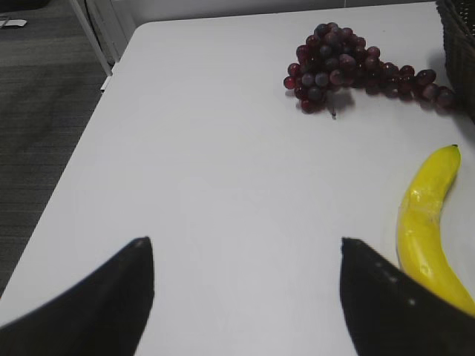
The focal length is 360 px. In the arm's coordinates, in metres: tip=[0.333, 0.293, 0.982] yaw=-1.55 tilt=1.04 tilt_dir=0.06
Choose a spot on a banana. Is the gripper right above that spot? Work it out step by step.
Banana: at (424, 226)
Where the gripper would land: below the image
Offset right in the image ~ 0.147 m
Offset up in the image ~ 0.108 m
Image right, in the arm's axes = (cos(yaw), sin(yaw)) = (cos(-1.55), sin(-1.55)) = (0.021, -1.000)
Image up, in the arm's axes = (-sin(yaw), cos(yaw)) = (1.000, 0.021)
Move = offset right * image right + offset up * image up = 0.147 * (0.021, -1.000) + 0.108 * (1.000, 0.021) = (0.111, -0.145) m
New position = tip + move = (0.333, 0.293) + (0.111, -0.145) = (0.444, 0.148) m
Length of the move = sqrt(0.111**2 + (-0.145)**2) = 0.183 m
Lined up (within 0.02 m)? 0.183 >= 0.02, so no
